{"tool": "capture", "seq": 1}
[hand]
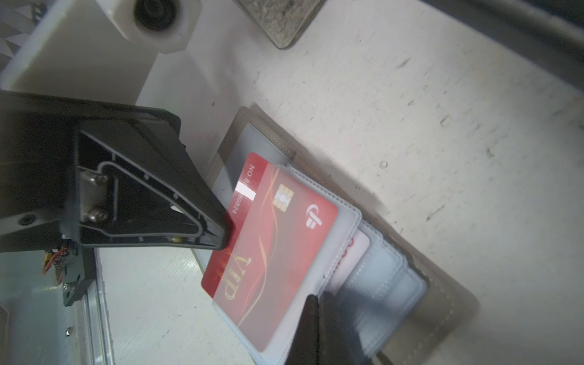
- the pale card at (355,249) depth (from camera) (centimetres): 9
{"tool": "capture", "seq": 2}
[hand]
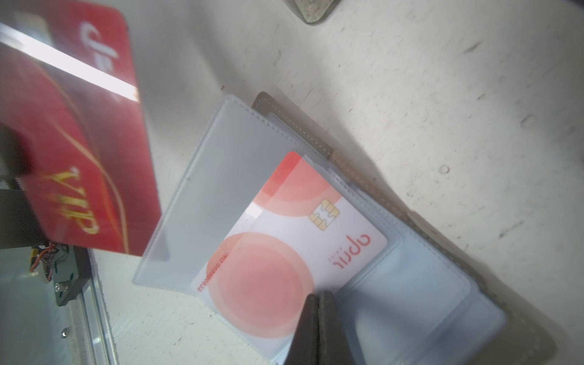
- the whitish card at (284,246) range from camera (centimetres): 9
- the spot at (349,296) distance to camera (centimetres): 9
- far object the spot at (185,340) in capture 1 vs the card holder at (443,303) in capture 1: spot at (185,340) in capture 1
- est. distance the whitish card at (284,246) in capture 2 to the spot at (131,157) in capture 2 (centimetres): 7
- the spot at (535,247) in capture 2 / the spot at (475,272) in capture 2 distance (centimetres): 2
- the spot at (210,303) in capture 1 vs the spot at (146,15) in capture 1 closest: spot at (146,15) in capture 1
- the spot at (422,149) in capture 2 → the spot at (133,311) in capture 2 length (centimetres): 25
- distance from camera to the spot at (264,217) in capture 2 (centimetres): 9
